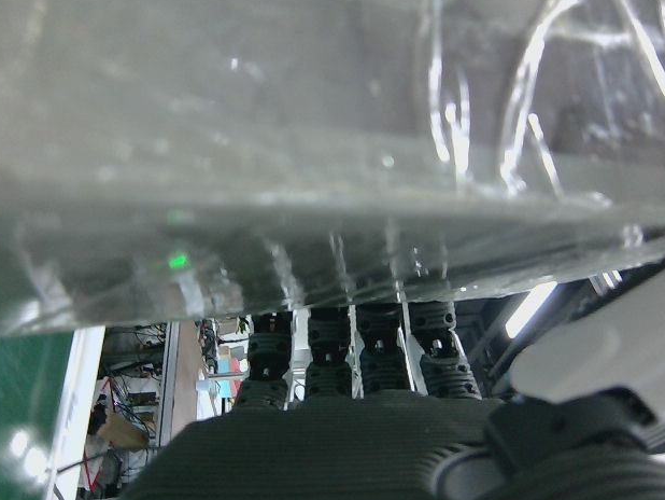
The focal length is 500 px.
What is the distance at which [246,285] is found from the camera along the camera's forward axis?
202 millimetres

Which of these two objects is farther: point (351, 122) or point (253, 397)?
point (253, 397)

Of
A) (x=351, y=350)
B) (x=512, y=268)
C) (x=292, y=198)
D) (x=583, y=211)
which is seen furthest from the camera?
(x=351, y=350)

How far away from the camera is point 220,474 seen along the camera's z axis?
101mm

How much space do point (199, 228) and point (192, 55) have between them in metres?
0.05

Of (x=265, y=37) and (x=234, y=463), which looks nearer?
(x=234, y=463)

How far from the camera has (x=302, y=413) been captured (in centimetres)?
11.3

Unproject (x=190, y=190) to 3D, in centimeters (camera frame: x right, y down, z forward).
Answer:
(-3.5, -1.5, 12.2)

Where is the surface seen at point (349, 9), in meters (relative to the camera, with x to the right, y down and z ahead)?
(0.004, -0.064, 0.134)

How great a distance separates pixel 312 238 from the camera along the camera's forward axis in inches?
5.84

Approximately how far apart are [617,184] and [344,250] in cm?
8.5

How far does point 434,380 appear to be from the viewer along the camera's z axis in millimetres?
191

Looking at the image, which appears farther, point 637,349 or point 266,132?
point 266,132

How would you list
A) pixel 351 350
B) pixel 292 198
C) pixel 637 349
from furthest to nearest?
pixel 351 350 → pixel 292 198 → pixel 637 349

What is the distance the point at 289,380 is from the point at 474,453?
4.53 inches

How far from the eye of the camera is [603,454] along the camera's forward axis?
0.271ft

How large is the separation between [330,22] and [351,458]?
108 mm

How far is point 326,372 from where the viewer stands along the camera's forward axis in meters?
0.21

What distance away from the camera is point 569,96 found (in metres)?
0.15

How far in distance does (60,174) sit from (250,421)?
0.311 ft

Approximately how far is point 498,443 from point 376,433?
2.6 cm

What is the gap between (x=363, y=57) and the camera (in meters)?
0.14

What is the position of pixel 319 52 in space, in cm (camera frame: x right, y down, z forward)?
(-0.4, -5.2, 13.2)
